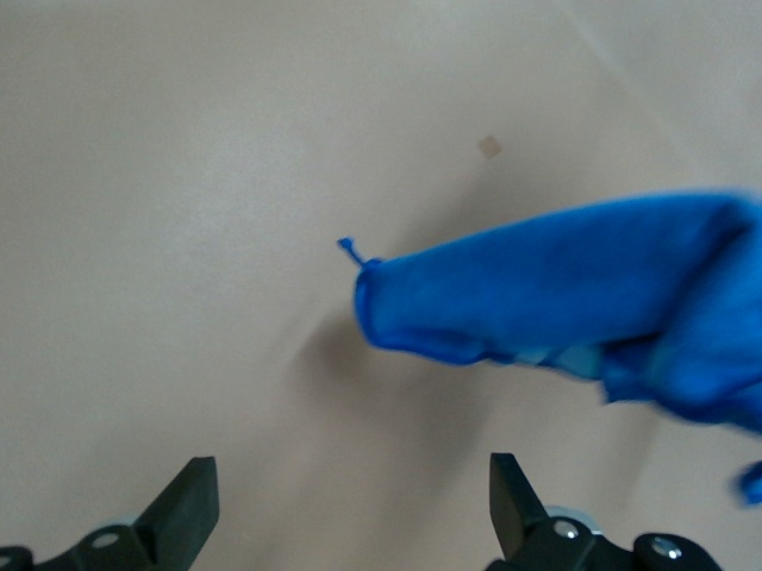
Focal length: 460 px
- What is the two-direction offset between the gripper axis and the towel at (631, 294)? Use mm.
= 127 right, then 56 up
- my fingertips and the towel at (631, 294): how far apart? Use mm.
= 150
